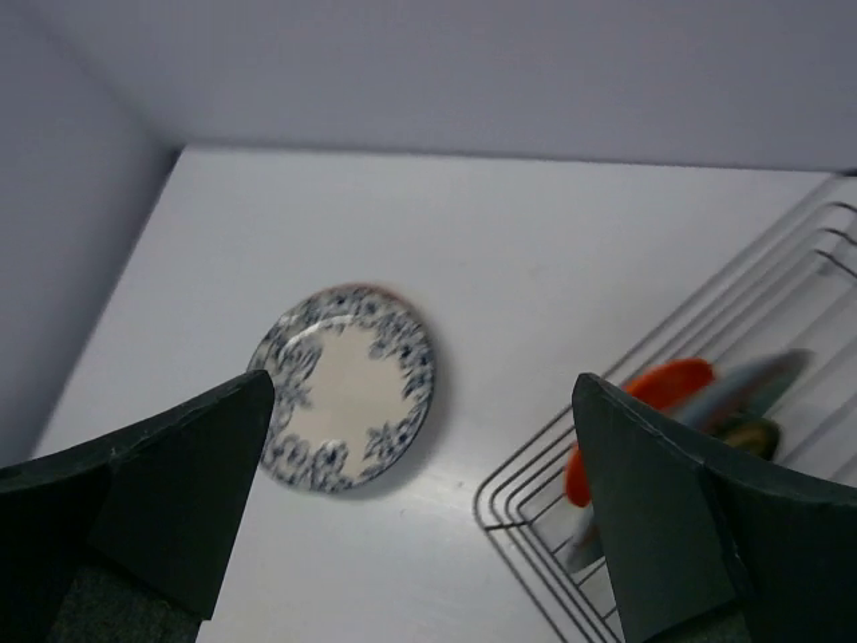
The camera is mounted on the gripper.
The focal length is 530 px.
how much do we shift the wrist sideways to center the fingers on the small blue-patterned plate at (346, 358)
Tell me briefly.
It's 9.7 cm left.
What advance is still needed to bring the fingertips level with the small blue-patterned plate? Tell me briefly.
That'd be 24.8 cm.
